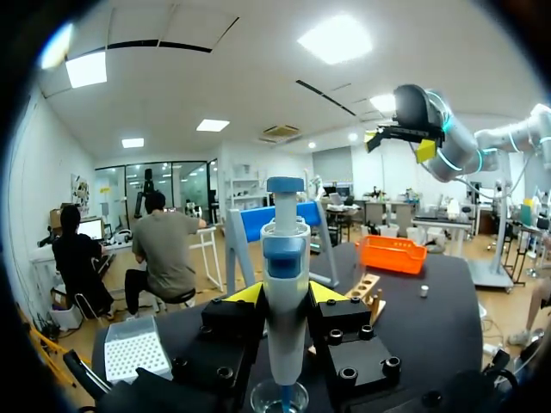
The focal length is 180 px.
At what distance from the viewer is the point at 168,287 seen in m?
1.032

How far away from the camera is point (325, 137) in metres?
4.538

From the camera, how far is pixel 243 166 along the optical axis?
191.53 inches

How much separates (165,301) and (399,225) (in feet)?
13.674

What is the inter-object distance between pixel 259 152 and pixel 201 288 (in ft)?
14.256

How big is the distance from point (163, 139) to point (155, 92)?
226.0 centimetres

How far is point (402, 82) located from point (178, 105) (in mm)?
3468

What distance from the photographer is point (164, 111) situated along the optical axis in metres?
2.259

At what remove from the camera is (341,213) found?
8.113 ft

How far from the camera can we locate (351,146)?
17.559 feet

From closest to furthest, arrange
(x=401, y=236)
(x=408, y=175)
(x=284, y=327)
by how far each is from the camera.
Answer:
(x=284, y=327) < (x=401, y=236) < (x=408, y=175)

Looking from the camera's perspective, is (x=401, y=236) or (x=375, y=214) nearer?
(x=401, y=236)

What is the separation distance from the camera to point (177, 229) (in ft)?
3.997

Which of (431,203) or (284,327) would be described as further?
(431,203)

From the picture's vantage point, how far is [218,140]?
4.463 m

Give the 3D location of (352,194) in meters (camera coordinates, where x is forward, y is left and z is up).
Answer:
(5.551, -2.160, 0.662)

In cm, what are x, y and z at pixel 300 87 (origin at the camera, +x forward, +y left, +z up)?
(221.5, -23.6, 189.8)

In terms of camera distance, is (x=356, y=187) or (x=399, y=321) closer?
(x=399, y=321)

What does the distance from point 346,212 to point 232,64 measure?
8.047ft

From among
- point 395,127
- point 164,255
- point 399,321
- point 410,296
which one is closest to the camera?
point 395,127

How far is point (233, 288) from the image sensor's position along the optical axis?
16.97 inches

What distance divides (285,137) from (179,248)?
4.337 meters

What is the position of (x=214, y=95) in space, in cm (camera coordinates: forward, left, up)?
(219.2, 106.6, 183.7)
